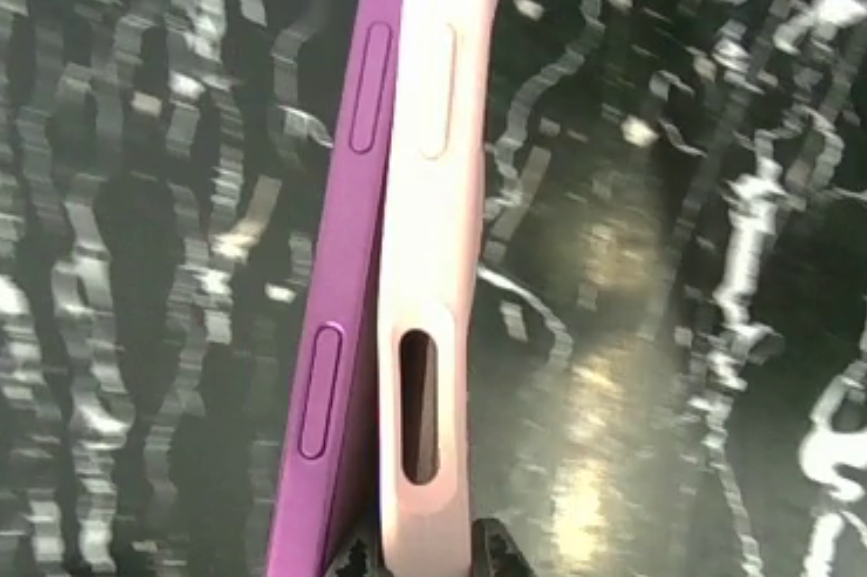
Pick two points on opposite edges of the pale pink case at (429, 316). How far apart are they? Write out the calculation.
Physical size: about 1.0 cm
Opposite edges: (377, 314), (469, 318)
Size in pixels = sqrt((469 - 377)^2 + (318 - 314)^2) = 92 px
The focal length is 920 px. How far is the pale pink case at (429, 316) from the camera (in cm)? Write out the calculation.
Distance = focal length * physical size / size in pixels = 920 * 1.0 / 92 = 10.0 cm
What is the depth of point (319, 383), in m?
0.113
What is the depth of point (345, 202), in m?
0.108
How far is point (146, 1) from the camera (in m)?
0.329
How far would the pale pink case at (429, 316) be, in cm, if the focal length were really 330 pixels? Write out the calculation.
Distance = focal length * physical size / size in pixels = 330 * 1.0 / 92 = 3.6 cm
